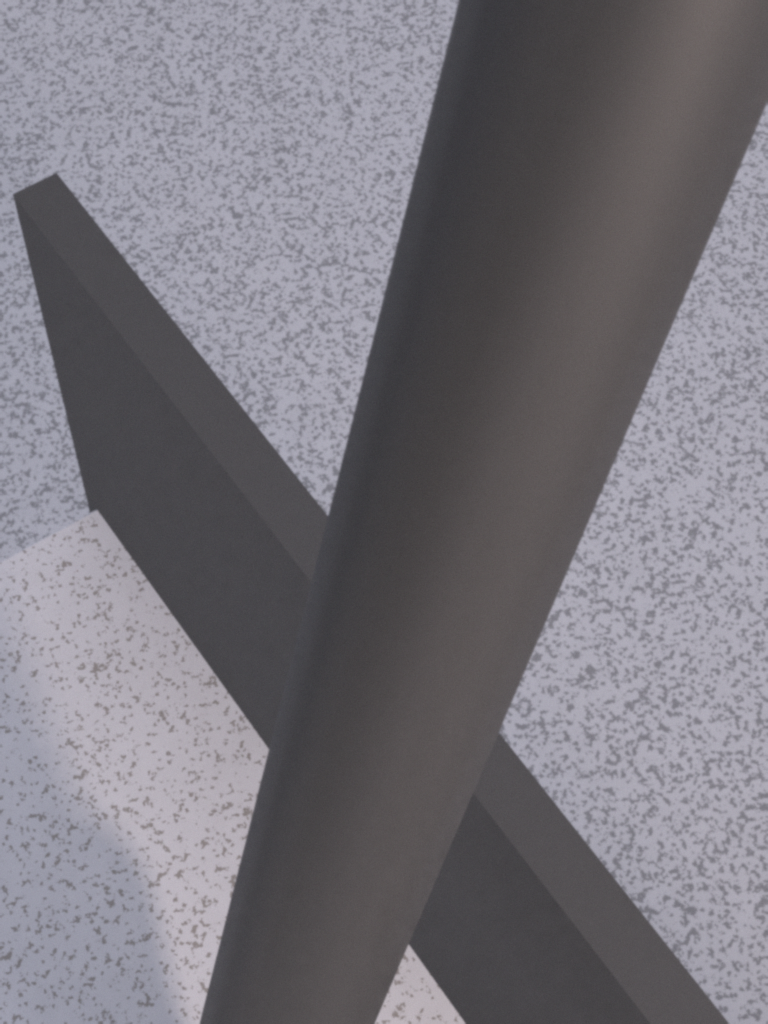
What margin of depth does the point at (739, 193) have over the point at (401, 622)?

1741 mm

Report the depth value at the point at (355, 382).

2009 mm

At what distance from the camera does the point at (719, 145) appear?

297 mm

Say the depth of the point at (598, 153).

294 mm

